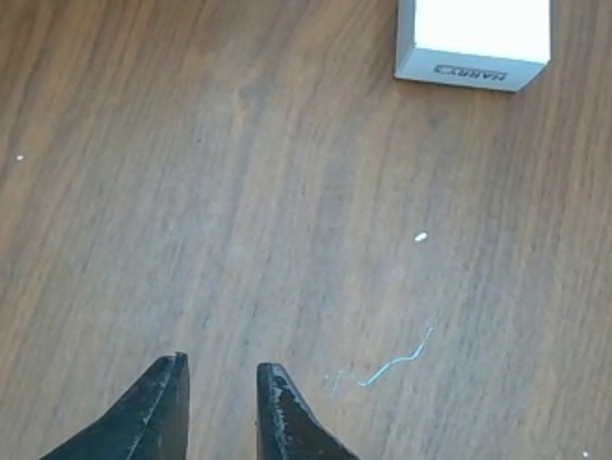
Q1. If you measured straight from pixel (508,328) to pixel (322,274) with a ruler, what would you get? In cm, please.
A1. 8.2

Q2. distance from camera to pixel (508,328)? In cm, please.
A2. 31.1

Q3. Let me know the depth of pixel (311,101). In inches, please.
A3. 12.8

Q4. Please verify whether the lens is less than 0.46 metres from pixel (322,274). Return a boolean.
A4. True

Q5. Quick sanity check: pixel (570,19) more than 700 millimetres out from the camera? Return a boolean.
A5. False

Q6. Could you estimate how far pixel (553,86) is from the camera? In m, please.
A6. 0.339

